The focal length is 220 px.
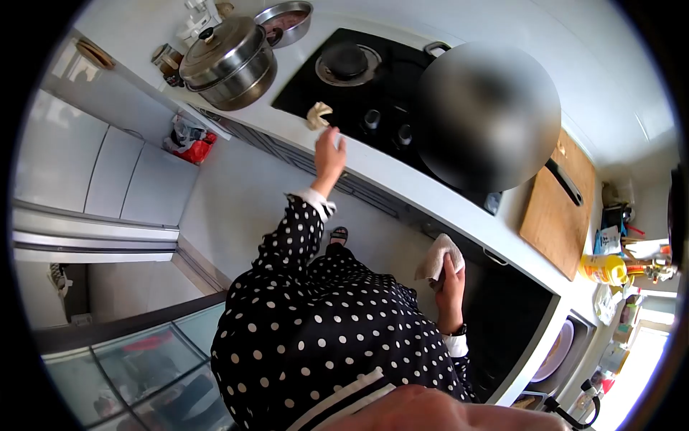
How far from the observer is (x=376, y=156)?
55.5 cm

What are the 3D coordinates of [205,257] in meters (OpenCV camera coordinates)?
(-1.154, 0.299, 1.479)

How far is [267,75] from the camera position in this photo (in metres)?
0.564

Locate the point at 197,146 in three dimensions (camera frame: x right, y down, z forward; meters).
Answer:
(-1.265, -0.609, 1.443)

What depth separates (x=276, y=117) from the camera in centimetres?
60.9

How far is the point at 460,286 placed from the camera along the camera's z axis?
39.9cm

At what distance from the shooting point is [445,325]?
37.5cm

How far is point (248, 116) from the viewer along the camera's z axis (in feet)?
2.099

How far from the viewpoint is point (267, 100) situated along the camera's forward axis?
1.987ft

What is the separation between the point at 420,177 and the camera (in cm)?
55.2

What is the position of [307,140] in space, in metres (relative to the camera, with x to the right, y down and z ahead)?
(-0.117, -0.223, 0.588)

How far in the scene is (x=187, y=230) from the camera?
1.479m
